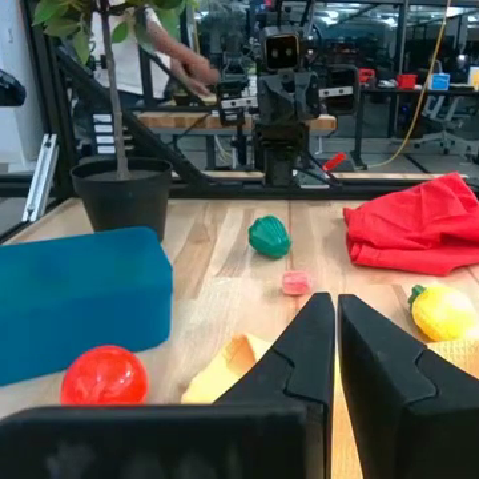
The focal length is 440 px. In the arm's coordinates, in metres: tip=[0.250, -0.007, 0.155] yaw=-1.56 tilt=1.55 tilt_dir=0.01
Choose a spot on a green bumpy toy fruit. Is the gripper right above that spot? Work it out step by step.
Green bumpy toy fruit: pixel (269, 234)
Where the gripper would land: below the image
Error right in the image ~ -0.047 m
Error up in the image ~ 0.391 m
Image right, in the arm's axes = (cos(yaw), sin(yaw)) = (cos(-1.56), sin(-1.56)) = (0.011, -1.000)
Image up, in the arm's axes = (-sin(yaw), cos(yaw)) = (1.000, 0.011)
Move = error right * image right + error up * image up = -0.047 * (0.011, -1.000) + 0.391 * (1.000, 0.011) = (0.390, 0.051) m
New position = tip + move = (0.250, -0.007) + (0.390, 0.051) = (0.640, 0.044) m
Distance to move = sqrt(0.390**2 + 0.051**2) = 0.393 m
Lined up (within 0.02 m)? 0.393 >= 0.02, so no
